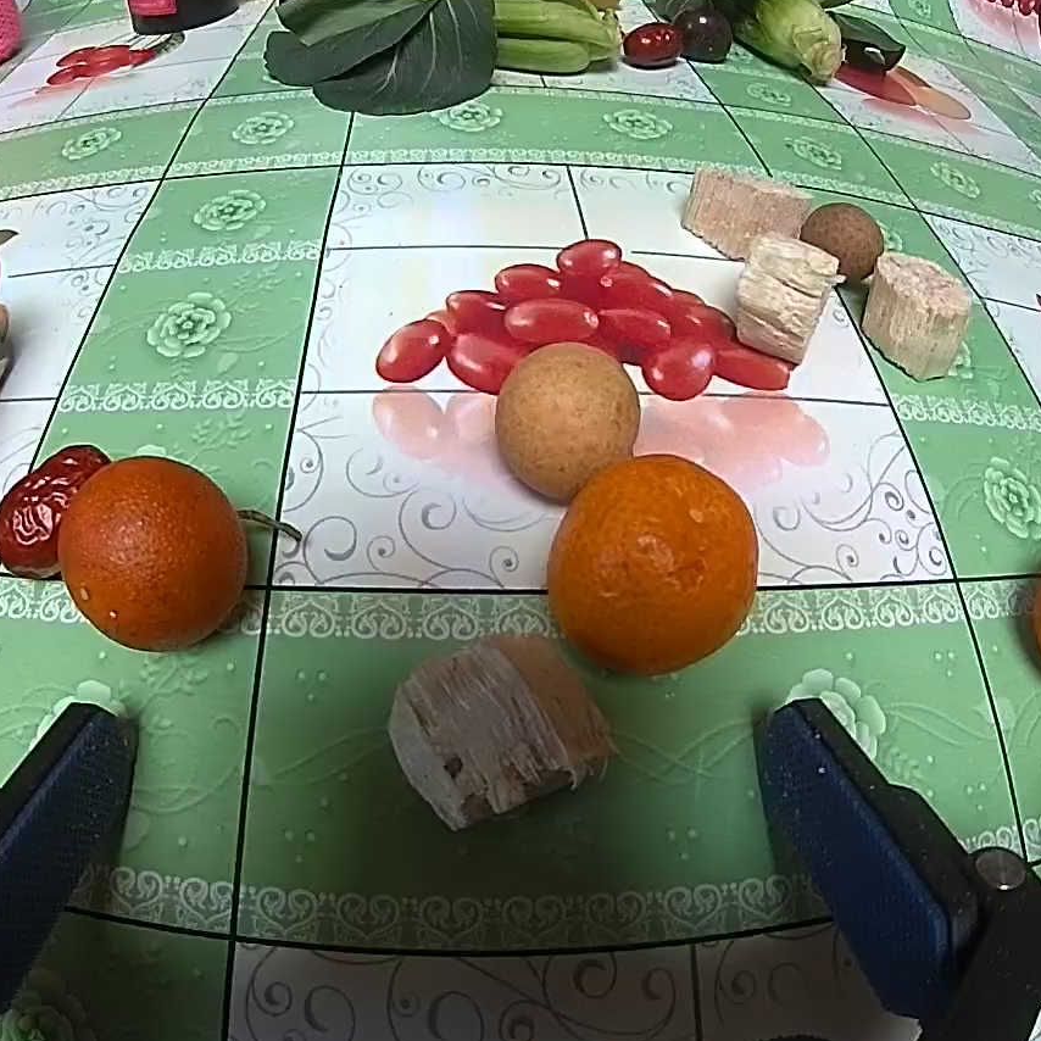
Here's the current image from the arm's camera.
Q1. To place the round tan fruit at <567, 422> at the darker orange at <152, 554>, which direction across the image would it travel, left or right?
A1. left

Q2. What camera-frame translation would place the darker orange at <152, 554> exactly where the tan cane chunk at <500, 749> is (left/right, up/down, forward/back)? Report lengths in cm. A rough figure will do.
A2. 5 cm to the right, 2 cm down, 1 cm back

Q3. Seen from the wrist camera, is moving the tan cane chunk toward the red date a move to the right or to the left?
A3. left

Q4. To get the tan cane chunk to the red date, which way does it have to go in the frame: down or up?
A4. up

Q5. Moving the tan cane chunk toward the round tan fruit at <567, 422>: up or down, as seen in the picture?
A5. up

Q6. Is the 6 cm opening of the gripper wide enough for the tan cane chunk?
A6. yes

